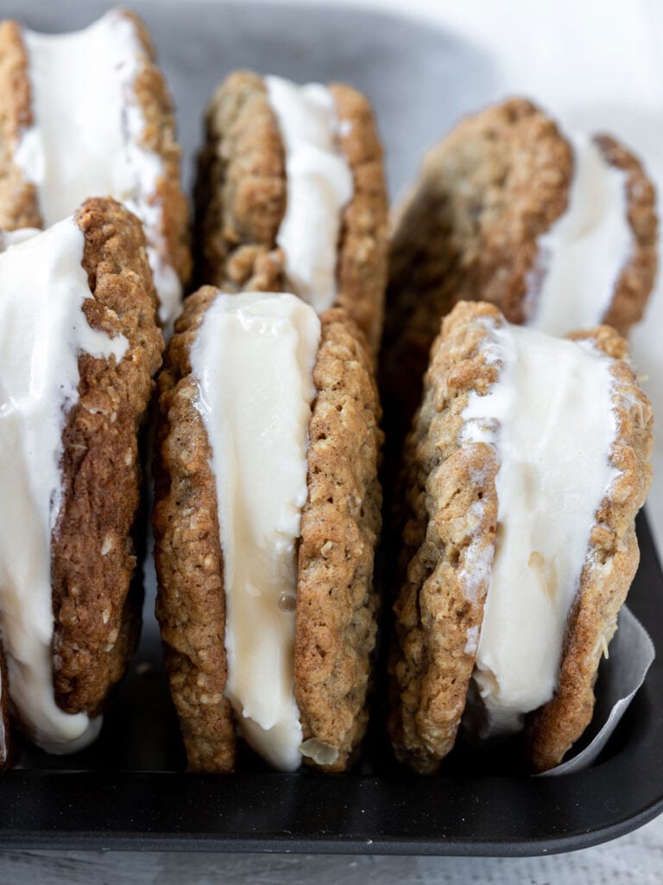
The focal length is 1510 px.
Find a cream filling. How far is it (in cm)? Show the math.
Pixel: (258, 493)
Endpoints: (251, 292), (276, 767)
Apparent span = √((276 - 251)² + (767 - 292)²) = 476 px
Physical span ≈ 7.6 cm
Depth = focal length × physical span / apparent span = 1510 × 7.6 / 476 = 24.1 cm
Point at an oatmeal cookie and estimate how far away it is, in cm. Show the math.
Pixel: (319, 552)
Endpoints: (217, 290), (230, 768)
Apparent span = √((230 - 217)² + (768 - 290)²) = 478 px
Physical span ≈ 7.6 cm
Depth = focal length × physical span / apparent span = 1510 × 7.6 / 478 = 24.0 cm
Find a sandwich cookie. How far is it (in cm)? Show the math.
Pixel: (266, 527)
Endpoints: (262, 294), (273, 765)
Apparent span = √((273 - 262)² + (765 - 294)²) = 471 px
Physical span ≈ 7.5 cm
Depth = focal length × physical span / apparent span = 1510 × 7.5 / 471 = 24.0 cm
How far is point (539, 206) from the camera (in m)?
0.309
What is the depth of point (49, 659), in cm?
23.8
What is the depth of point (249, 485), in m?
0.240
